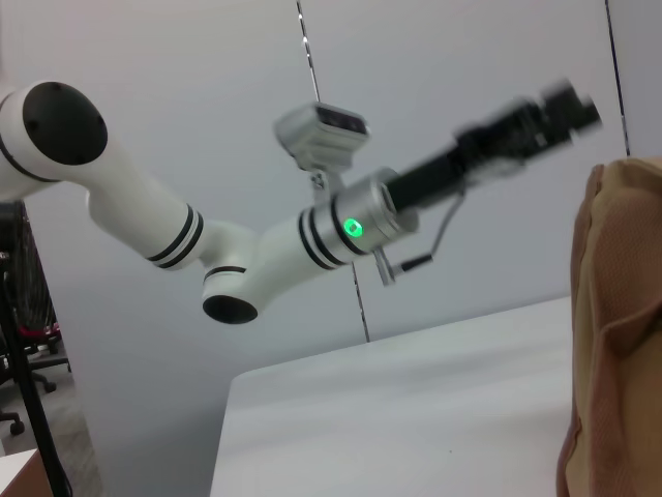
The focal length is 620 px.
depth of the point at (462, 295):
86 cm
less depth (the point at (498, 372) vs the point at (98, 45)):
the point at (498, 372)
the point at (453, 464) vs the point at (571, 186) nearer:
the point at (453, 464)
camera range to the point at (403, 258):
84 cm
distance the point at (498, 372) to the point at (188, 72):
51 cm
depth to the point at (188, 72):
78 cm
